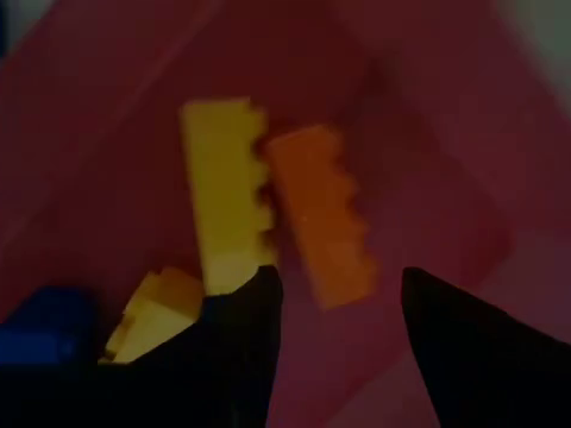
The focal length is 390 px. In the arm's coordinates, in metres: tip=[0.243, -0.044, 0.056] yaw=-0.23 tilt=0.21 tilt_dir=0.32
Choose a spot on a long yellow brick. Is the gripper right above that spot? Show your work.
Long yellow brick: at (224, 189)
Where the gripper would land: (328, 258)
Offset right in the image ≈ -0.033 m
Offset up in the image ≈ 0.023 m
Image right, in the arm's axes = (cos(yaw), sin(yaw)) = (cos(-0.23), sin(-0.23)) = (0.974, -0.228)
Image up, in the arm's axes = (-sin(yaw), cos(yaw)) = (0.228, 0.974)
Move = offset right · image right + offset up · image up = -0.033 · (0.974, -0.228) + 0.023 · (0.228, 0.974) = (-0.027, 0.030) m
Goal = tip + move = (0.243, -0.044) + (-0.027, 0.030) = (0.216, -0.014) m
Length of the move = √((-0.027)² + 0.030²) = 0.040 m
Lined up (within 0.02 m)? 0.040 ≥ 0.02, so no
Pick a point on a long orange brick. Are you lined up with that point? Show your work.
Long orange brick: at (321, 214)
Where the gripper would land: (328, 258)
Offset right in the image ≈ -0.002 m
Offset up in the image ≈ 0.015 m
Image right, in the arm's axes = (cos(yaw), sin(yaw)) = (cos(-0.23), sin(-0.23)) = (0.974, -0.228)
Image up, in the arm's axes = (-sin(yaw), cos(yaw)) = (0.228, 0.974)
Move = offset right · image right + offset up · image up = -0.002 · (0.974, -0.228) + 0.015 · (0.228, 0.974) = (0.001, 0.015) m
Goal = tip + move = (0.243, -0.044) + (0.001, 0.015) = (0.244, -0.029) m
Length of the move = √(0.001² + 0.015²) = 0.015 m
Lined up (within 0.02 m)? 0.015 < 0.02, so yes
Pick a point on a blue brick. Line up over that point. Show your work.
Blue brick: at (39, 333)
Where the gripper would land: (328, 258)
Offset right in the image ≈ -0.098 m
Offset up in the image ≈ -0.025 m
Image right, in the arm's axes = (cos(yaw), sin(yaw)) = (cos(-0.23), sin(-0.23)) = (0.974, -0.228)
Image up, in the arm's axes = (-sin(yaw), cos(yaw)) = (0.228, 0.974)
Move = offset right · image right + offset up · image up = -0.098 · (0.974, -0.228) + (-0.025) · (0.228, 0.974) = (-0.101, -0.002) m
Goal = tip + move = (0.243, -0.044) + (-0.101, -0.002) = (0.142, -0.046) m
Length of the move = √((-0.101)² + (-0.002)²) = 0.101 m
Lined up to begin with (within 0.02 m)? 0.101 ≥ 0.02, so no
